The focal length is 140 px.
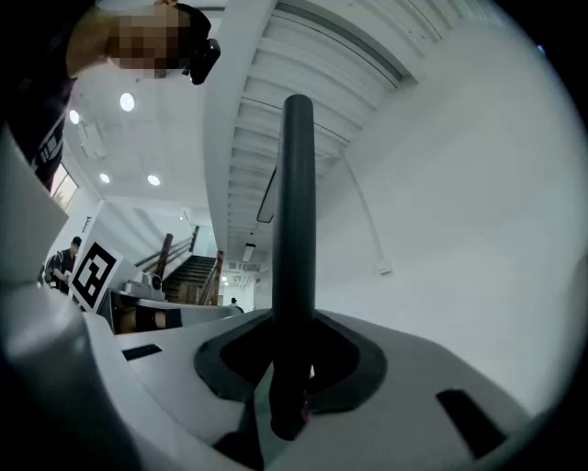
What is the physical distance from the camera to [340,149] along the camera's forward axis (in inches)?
55.85

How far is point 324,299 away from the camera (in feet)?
4.372

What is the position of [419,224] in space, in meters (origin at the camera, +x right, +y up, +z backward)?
(0.713, 0.065, -0.640)

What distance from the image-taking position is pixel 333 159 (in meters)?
1.521

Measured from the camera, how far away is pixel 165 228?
326.6 centimetres

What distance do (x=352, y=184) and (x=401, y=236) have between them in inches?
27.70

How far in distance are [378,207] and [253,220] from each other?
7.214ft

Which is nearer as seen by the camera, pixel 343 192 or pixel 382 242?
pixel 382 242

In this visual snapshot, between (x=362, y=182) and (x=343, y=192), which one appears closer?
(x=362, y=182)

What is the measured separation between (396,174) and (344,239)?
0.687m

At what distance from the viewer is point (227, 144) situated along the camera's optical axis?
3.897ft

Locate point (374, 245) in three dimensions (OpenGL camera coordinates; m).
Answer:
(0.571, -0.065, -0.922)

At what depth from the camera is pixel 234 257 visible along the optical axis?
440.9 cm

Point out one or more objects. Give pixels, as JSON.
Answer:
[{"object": "wand", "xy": [297, 230]}]

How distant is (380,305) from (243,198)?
2152mm

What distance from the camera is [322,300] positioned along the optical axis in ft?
4.496

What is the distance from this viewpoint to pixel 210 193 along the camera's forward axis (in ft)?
5.273

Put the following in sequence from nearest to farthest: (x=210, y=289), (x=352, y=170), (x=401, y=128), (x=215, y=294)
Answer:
(x=401, y=128), (x=352, y=170), (x=210, y=289), (x=215, y=294)
